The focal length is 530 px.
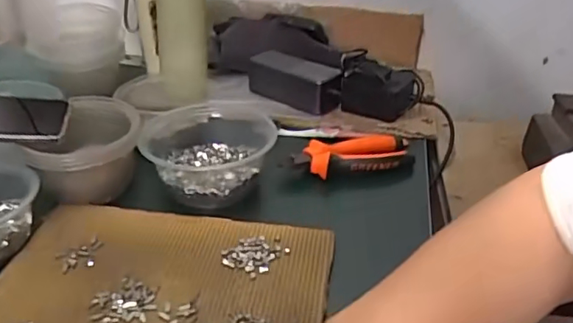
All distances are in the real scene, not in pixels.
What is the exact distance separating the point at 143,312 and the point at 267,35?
46.3 centimetres

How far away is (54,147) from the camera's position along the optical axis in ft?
1.588

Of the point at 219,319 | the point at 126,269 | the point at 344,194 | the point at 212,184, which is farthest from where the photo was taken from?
the point at 344,194

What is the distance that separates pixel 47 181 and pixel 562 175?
1.385 ft

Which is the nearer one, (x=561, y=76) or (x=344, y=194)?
(x=344, y=194)

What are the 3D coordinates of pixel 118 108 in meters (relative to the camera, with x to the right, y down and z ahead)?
(-0.174, -0.055, 0.554)

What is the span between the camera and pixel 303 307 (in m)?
0.404

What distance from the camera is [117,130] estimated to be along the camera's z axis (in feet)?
1.866

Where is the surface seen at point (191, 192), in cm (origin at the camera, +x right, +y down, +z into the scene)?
(-9.2, 3.0, 51.4)

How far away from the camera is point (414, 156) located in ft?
1.924

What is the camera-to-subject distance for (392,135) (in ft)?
2.064

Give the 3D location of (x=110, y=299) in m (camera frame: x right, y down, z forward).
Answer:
(-0.136, 0.107, 0.413)

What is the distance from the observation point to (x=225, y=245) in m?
0.467

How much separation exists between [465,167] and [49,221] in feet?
1.502

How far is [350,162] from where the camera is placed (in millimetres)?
562

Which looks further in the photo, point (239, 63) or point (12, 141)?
point (239, 63)

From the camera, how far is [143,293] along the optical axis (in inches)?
16.49

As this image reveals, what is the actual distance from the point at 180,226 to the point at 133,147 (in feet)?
0.288

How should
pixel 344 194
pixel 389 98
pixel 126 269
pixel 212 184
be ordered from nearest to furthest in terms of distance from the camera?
pixel 126 269, pixel 212 184, pixel 344 194, pixel 389 98

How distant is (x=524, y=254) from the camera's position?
1.074 feet

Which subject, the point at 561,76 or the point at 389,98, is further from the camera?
the point at 561,76

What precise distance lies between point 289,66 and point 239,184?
24.1 cm

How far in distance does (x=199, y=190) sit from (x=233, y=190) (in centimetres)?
3.3
